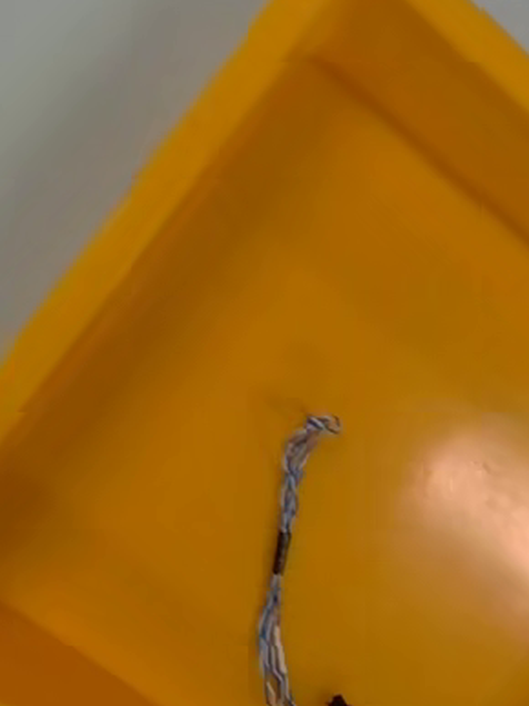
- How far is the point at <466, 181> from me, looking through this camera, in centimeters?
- 32.9 cm.
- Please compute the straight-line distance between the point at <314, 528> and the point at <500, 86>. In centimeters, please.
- 19.0 cm.
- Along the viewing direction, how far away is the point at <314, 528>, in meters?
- 0.319 m.
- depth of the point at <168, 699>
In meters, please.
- 0.307 m.
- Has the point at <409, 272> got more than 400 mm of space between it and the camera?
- Nope.
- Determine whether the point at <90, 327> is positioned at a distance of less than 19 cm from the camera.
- Nope.
